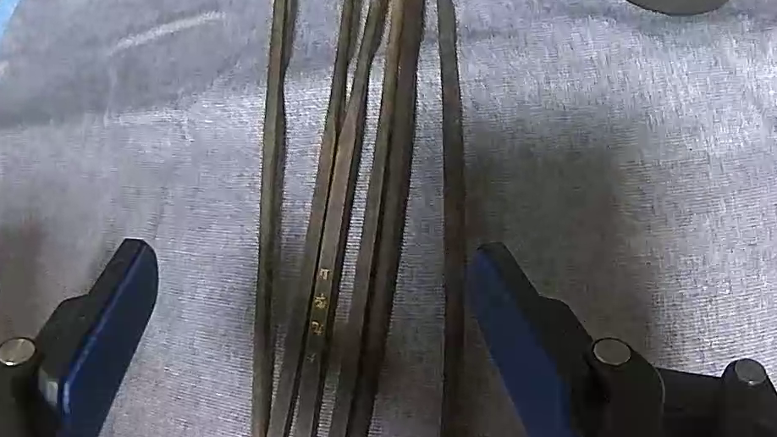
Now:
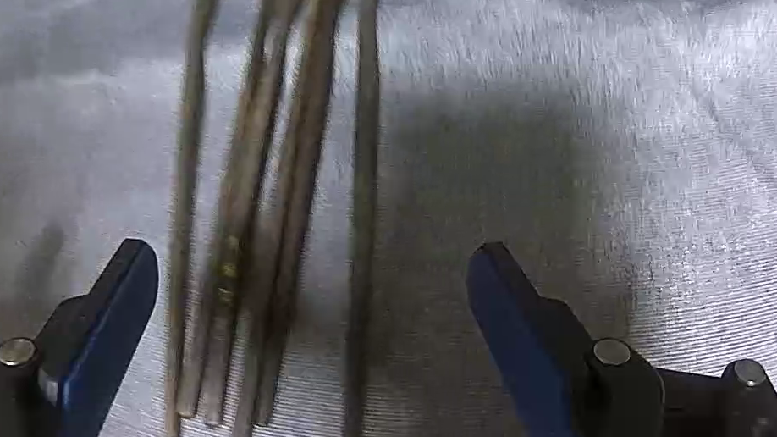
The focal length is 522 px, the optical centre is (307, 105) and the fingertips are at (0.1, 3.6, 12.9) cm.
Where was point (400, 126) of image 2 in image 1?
[484, 154]
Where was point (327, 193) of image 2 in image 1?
[417, 224]
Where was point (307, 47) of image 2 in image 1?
[389, 79]
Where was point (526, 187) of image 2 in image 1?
[609, 209]
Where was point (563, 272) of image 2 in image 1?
[646, 290]
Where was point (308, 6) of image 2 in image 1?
[387, 39]
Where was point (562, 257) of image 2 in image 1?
[645, 276]
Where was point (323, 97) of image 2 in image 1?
[408, 129]
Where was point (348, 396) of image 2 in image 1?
[441, 425]
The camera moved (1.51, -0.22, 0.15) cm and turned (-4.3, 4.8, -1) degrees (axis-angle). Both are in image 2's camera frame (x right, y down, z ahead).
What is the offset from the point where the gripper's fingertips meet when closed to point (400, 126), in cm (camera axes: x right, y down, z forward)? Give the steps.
Match in image 1: (484, 154)
Lens distortion: too large to triangulate
Depth: about 17.9 cm
Right of the camera = (x - centre x) * depth / focal length = (400 - 307) * 17.9 / 522 = 3.2 cm
Down from the camera = (y - centre y) * depth / focal length = (126 - 105) * 17.9 / 522 = 0.7 cm
Offset = (right, down, depth) - fingertips = (3.2, 0.7, 17.9) - (0.1, 3.6, 12.9) = (3.1, -2.9, 5.0) cm
Would the fingertips close on that exact spot? no
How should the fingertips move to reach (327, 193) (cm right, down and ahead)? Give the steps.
Match in image 1: (417, 224)
Lens distortion: too large to triangulate
Depth: about 17.5 cm
Right of the camera = (x - centre x) * depth / focal length = (327 - 307) * 17.5 / 522 = 0.7 cm
Down from the camera = (y - centre y) * depth / focal length = (193 - 105) * 17.5 / 522 = 3.0 cm
Offset = (right, down, depth) - fingertips = (0.7, 3.0, 17.5) - (0.1, 3.6, 12.9) = (0.6, -0.6, 4.6) cm
Would the fingertips close on that exact spot? no
